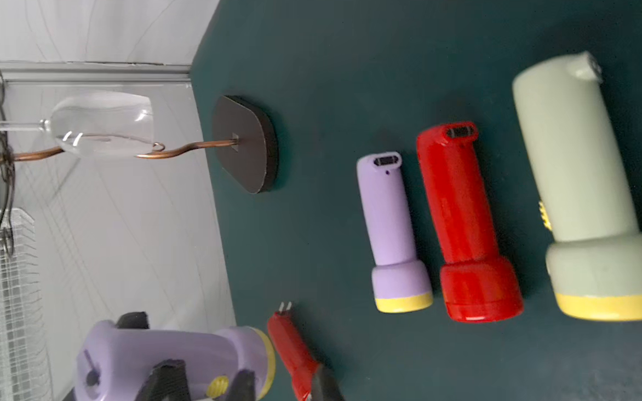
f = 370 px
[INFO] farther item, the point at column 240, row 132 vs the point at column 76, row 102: the point at column 240, row 132
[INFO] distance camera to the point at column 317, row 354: 48 centimetres
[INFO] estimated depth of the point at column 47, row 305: 63 centimetres
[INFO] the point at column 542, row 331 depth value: 26 centimetres
